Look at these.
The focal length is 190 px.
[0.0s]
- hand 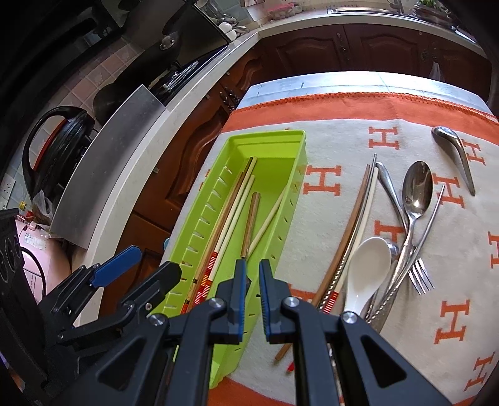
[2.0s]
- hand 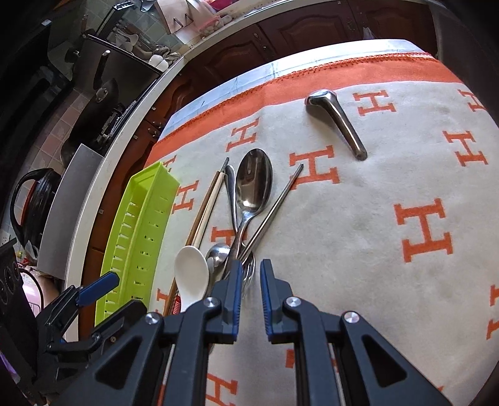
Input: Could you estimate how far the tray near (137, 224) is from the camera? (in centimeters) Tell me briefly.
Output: The camera is 20.8 centimeters from the tray near (137, 224).
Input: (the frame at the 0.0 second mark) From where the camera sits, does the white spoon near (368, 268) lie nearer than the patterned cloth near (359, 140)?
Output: Yes
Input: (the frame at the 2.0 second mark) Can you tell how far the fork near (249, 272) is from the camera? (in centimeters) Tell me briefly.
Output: Roughly 15.8 centimeters.
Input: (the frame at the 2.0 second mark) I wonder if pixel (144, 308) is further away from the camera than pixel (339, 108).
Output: No
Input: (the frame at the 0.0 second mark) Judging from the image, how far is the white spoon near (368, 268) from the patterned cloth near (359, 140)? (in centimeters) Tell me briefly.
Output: Approximately 17.3 centimeters.
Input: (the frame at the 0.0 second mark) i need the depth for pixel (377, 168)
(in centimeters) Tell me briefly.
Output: 18.5 centimeters or so.
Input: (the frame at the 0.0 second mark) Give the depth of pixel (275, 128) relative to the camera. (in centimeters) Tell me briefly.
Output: Its depth is about 29.9 centimeters.
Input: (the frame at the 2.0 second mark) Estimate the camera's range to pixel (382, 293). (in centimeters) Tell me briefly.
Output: I'd estimate 9.8 centimeters.
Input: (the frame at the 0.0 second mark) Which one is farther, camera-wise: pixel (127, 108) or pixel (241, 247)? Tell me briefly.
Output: Probably pixel (127, 108).
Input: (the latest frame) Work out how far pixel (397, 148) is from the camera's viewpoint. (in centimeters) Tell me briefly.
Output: Roughly 12.5 centimeters.
